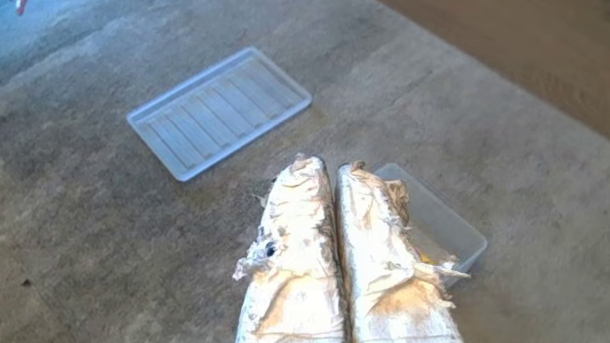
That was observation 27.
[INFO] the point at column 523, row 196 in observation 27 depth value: 86.2 cm.
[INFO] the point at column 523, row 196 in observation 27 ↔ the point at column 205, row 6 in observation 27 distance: 71.0 cm.
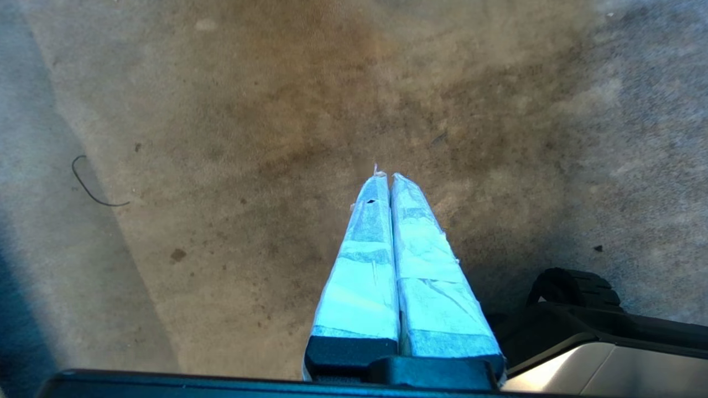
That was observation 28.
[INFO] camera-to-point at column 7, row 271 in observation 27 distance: 81.3 cm.
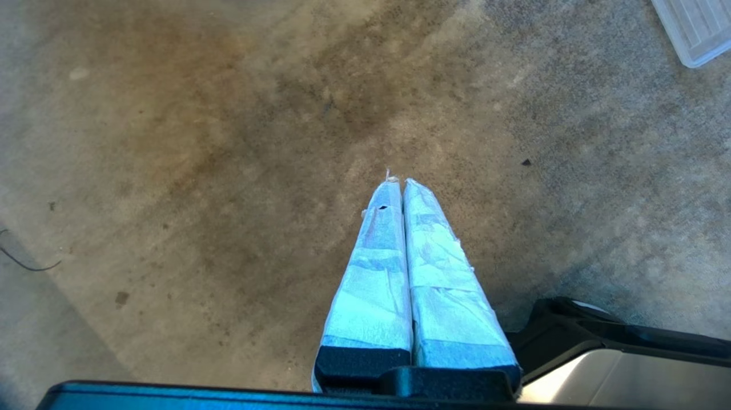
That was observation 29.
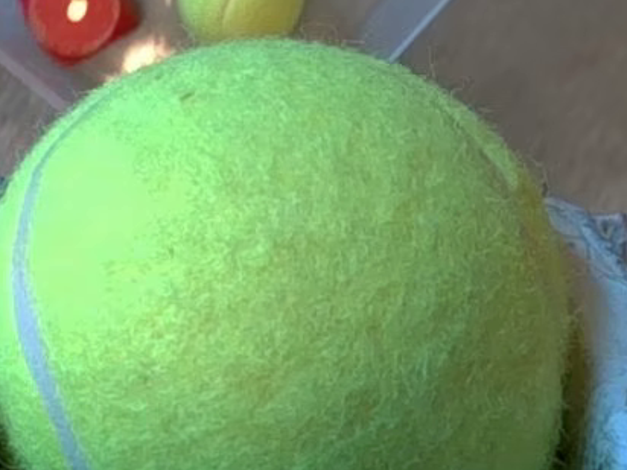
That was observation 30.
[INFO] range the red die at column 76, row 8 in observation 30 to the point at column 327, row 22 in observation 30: 14.3 cm.
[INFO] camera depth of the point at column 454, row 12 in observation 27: 113.4 cm.
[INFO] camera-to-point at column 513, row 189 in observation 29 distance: 57.4 cm.
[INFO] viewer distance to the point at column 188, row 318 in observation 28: 58.6 cm.
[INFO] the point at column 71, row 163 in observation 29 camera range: 55.6 cm.
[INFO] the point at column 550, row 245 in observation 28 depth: 56.6 cm.
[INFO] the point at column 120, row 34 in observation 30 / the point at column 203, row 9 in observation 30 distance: 5.3 cm.
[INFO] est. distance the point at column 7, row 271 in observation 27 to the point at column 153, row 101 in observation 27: 37.1 cm.
